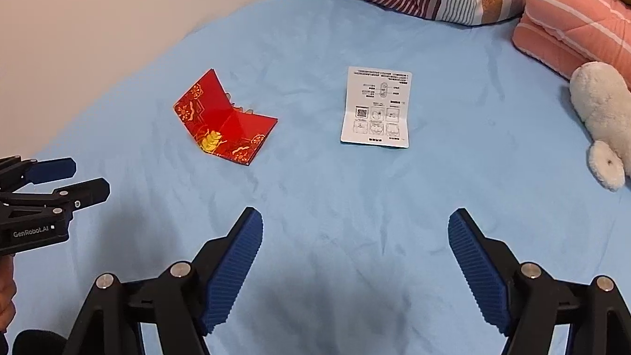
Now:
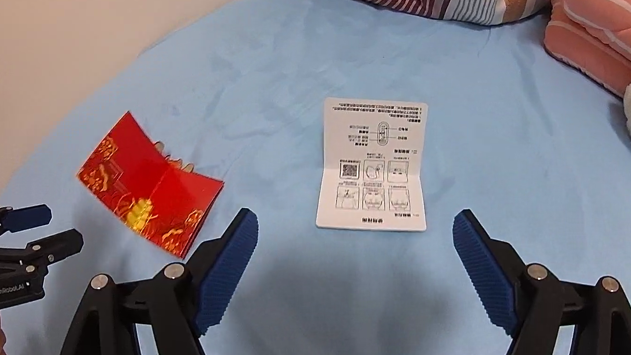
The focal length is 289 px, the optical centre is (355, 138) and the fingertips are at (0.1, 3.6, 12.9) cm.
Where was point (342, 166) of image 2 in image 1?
[357, 110]
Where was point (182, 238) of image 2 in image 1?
[249, 151]
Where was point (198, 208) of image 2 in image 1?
[261, 133]
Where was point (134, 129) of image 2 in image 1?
[215, 81]
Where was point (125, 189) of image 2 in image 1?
[204, 122]
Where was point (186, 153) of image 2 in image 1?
[246, 103]
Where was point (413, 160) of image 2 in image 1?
[402, 108]
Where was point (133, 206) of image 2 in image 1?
[207, 134]
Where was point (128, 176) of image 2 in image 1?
[206, 113]
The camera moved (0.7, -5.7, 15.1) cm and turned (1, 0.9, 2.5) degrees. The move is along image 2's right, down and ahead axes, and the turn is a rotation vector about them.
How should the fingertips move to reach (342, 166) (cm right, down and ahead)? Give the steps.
In image 1: (357, 110)
Lens distortion: small
Corrected for the turn = (357, 110) rotated by (-1, -0.9, -2.5) degrees = (351, 115)
Shift in y = 115 - 166 = -51 px
Pixels from centre = 115 - 138 = -23 px
Depth = (focal length × move down - pixels from centre × move ahead) / shift = (289 × (-5.7) - (-23) × 15.1) / (-51) = (-1647.3 - (-347.3)) / (-51) = -1300 / (-51) = 25.5 cm
Right of the camera = (x - centre x) × depth / focal length = (342 - 355) × 25.5 / 289 = -1.1 cm
Down from the camera = (y - centre y) × depth / focal length = (166 - 138) × 25.5 / 289 = 2.5 cm
Offset = (right, down, depth) - fingertips = (-1.1, 2.5, 25.5) - (0.1, 3.6, 12.9) = (-1.2, -1.1, 12.6) cm
Would closing now pinch that exact spot? no
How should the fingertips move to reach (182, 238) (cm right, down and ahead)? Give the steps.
In image 1: (249, 151)
Lens distortion: too large to triangulate
Depth by eye ≈ 20.8 cm
Right of the camera ≈ -15.0 cm
Down from the camera ≈ 8.8 cm
Offset = (right, down, depth) - fingertips = (-15.0, 8.8, 20.8) - (0.1, 3.6, 12.9) = (-15.1, 5.2, 7.9) cm
Would closing now pinch that exact spot? no
